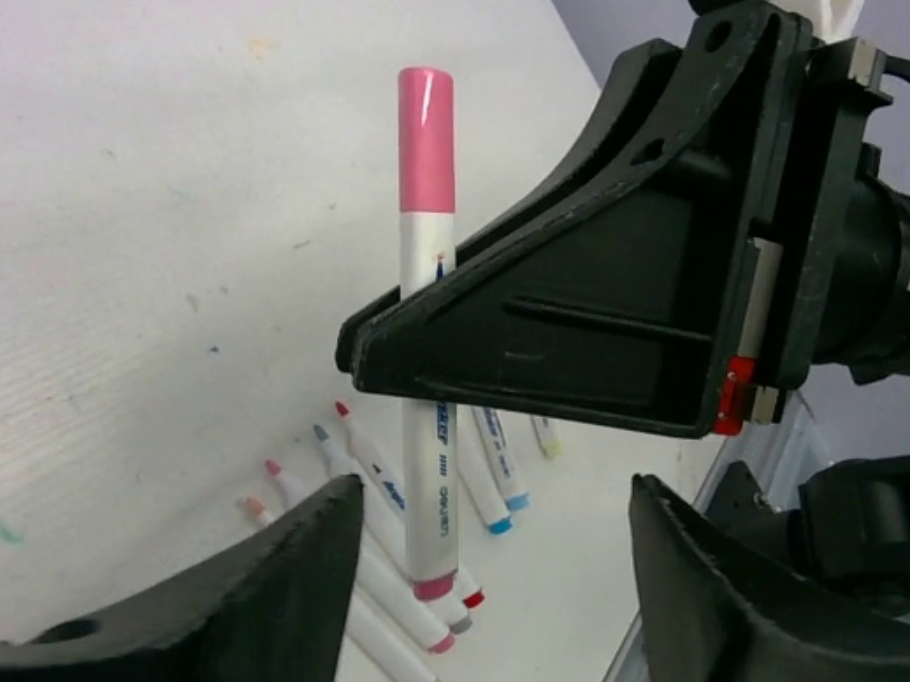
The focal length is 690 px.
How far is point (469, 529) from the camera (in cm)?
33.6
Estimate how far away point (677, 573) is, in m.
0.109
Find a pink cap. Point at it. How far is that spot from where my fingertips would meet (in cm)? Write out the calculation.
Where the fingertips would meet: at (507, 487), depth ~ 14.8 cm
Pink cap: at (426, 139), depth ~ 14.4 cm
Ahead = object depth - fingertip depth = 14.4 - 14.8 = -0.4 cm
Right of the fingertips ~ -1.7 cm
Down from the fingertips ~ -7.4 cm
Distance = sqrt(ahead**2 + right**2 + down**2) = sqrt((-0.4)**2 + (-1.7)**2 + (-7.4)**2) = 7.6 cm
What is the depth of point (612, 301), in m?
0.157
